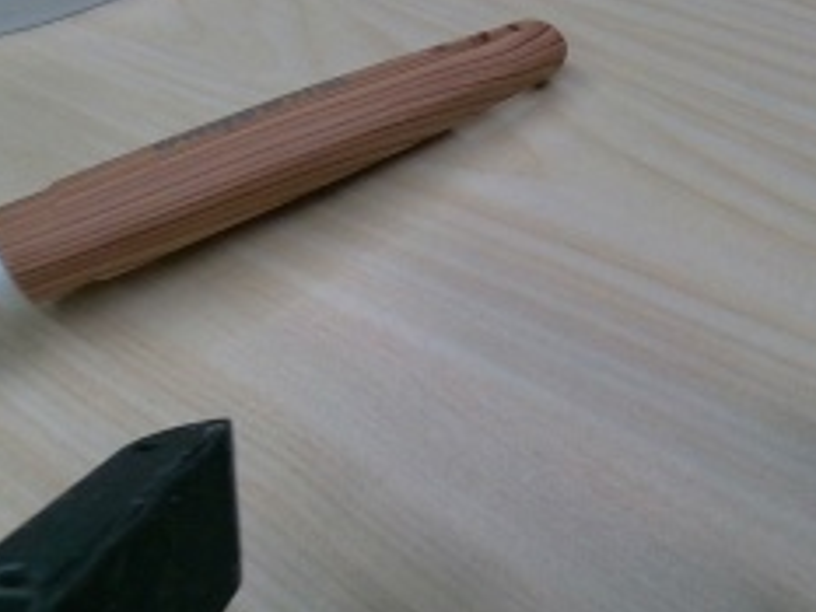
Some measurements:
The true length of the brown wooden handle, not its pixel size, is 11.9 centimetres.
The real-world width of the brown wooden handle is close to 1.8 centimetres.
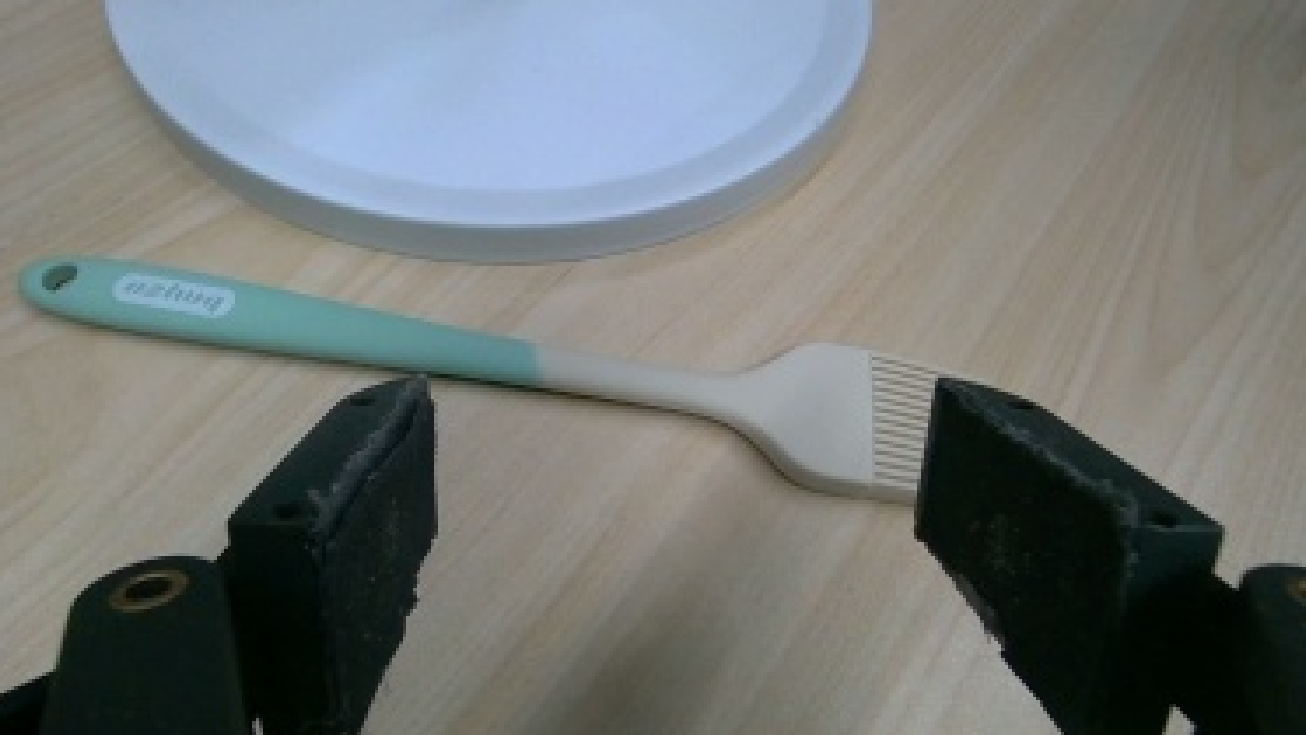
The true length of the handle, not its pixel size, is 10.6 centimetres.
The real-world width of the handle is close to 1.2 centimetres.
